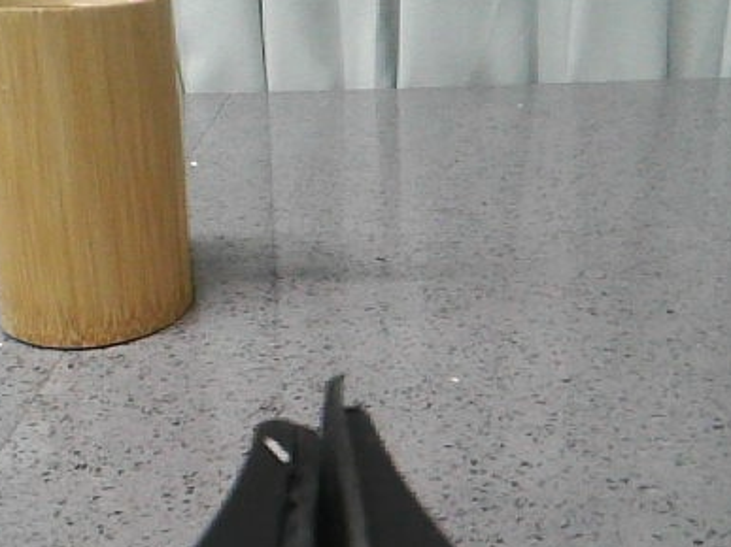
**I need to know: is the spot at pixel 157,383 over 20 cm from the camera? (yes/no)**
Yes

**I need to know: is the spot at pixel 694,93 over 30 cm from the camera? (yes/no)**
Yes

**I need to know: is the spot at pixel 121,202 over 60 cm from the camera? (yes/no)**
No

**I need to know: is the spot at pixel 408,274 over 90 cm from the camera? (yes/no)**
No

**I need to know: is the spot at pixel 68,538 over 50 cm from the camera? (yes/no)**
No

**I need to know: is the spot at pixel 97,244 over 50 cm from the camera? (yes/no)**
No

